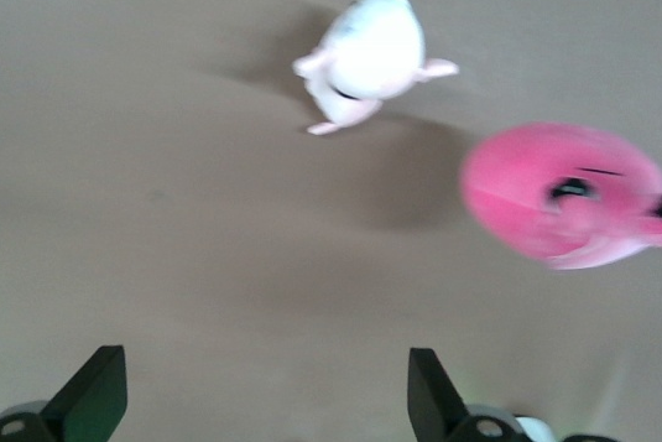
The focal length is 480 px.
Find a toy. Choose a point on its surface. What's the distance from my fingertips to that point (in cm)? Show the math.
Where the fingertips would meet: at (267, 376), depth ≈ 16.4 cm
Toy: at (369, 60), depth ≈ 46.1 cm
Forward = object depth - fingertip depth = 46.1 - 16.4 = 29.7 cm
Right of the fingertips ≈ 8.0 cm
Down from the fingertips ≈ -19.2 cm
Distance = √(forward² + right² + down²) = √(29.7² + 8.0² + (-19.2)²) = 36.3 cm
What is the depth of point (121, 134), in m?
0.607
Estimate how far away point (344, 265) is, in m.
0.697
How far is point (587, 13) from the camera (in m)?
0.654
